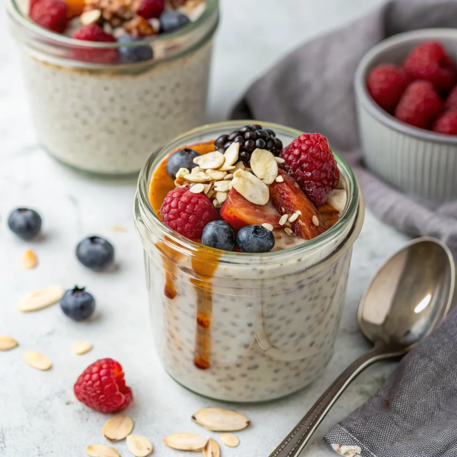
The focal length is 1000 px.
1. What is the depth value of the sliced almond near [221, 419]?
About 39.4 centimetres.
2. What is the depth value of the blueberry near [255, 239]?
About 34.7 centimetres.
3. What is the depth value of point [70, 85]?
About 47.2 centimetres.
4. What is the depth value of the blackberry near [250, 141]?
About 37.5 centimetres.
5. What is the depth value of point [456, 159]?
About 48.3 centimetres.
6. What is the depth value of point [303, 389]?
About 40.9 centimetres.
